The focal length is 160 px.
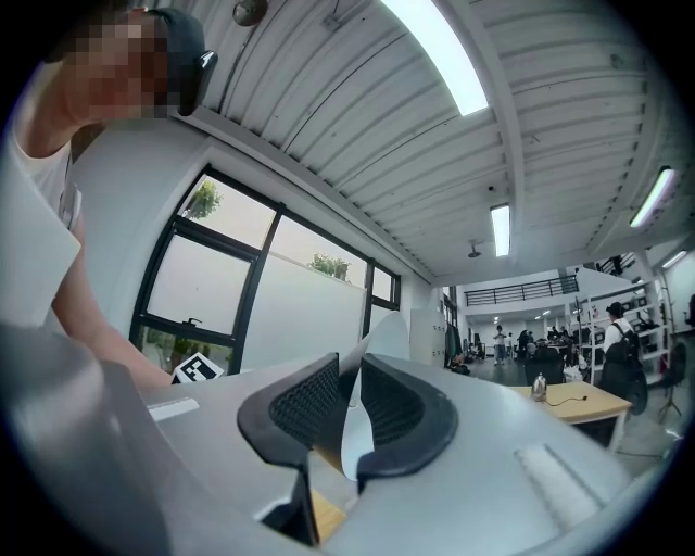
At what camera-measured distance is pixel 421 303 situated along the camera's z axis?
3327mm

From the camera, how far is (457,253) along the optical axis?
2777 mm

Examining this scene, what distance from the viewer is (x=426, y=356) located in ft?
7.792

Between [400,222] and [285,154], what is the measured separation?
170.1 centimetres

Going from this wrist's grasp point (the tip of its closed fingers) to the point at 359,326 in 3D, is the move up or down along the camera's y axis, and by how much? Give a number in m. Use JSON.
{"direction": "down", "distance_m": 0.743}

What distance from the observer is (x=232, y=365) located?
1151 millimetres

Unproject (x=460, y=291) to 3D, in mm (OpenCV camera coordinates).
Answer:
(4196, 684, 5518)

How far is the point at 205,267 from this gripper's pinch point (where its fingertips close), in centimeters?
164.5

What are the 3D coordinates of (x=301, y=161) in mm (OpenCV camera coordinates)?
(-509, -1182, 1504)

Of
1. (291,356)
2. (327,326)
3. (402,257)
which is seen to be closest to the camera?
(291,356)

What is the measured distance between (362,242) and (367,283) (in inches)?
26.83

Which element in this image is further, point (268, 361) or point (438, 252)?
point (438, 252)

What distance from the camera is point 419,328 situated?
264.5 cm

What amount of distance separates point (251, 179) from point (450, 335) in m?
4.535

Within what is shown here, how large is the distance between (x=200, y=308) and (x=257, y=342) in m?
0.607

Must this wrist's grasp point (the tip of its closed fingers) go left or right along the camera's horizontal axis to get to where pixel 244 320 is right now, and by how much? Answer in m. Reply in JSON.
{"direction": "left", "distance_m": 0.923}

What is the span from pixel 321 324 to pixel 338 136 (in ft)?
6.581

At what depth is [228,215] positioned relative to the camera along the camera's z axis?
1.369 metres

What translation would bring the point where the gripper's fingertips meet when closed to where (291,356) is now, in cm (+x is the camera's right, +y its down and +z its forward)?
(-61.7, 84.2, 150.1)

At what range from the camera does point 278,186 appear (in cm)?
149.6

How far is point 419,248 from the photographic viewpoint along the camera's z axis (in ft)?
9.277

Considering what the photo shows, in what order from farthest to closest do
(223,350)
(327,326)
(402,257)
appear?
(402,257)
(327,326)
(223,350)

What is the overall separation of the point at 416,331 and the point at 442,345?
28.30 inches

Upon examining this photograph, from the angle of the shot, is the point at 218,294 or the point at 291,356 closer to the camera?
the point at 218,294

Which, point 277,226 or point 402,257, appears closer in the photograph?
point 277,226

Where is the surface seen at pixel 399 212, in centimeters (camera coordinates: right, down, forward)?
(65.8, -81.7, 207.6)

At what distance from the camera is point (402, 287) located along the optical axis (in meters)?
3.242
